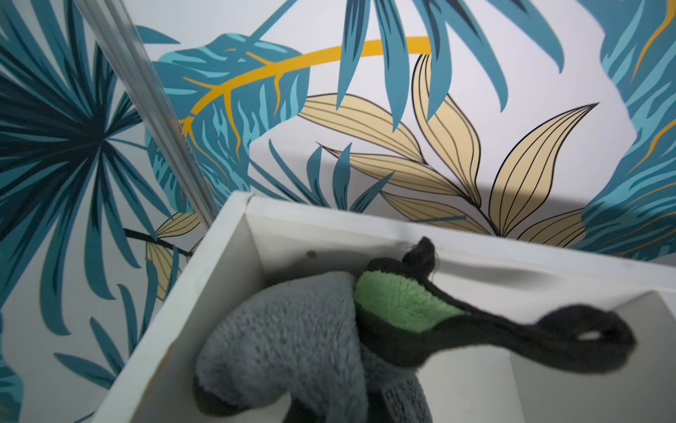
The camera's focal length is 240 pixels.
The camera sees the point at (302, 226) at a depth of 11.2 centimeters.
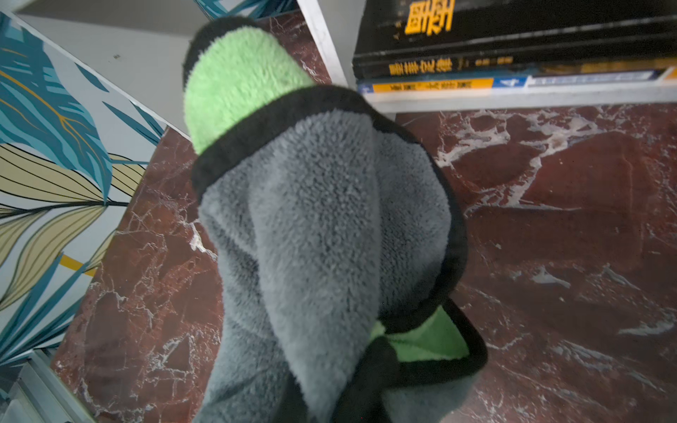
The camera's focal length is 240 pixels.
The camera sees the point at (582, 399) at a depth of 17.5 centimeters.
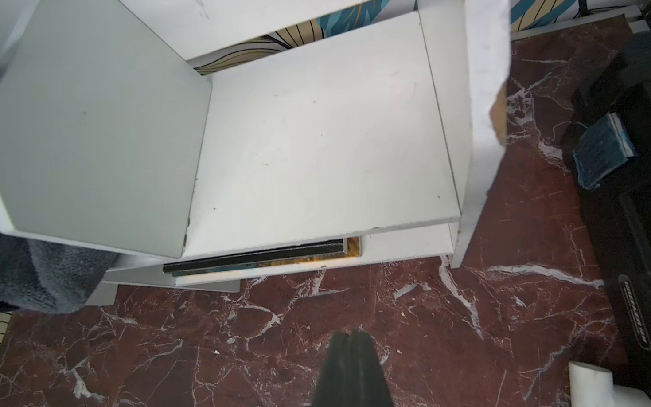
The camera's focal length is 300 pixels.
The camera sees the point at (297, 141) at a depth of 21.3 centimeters.
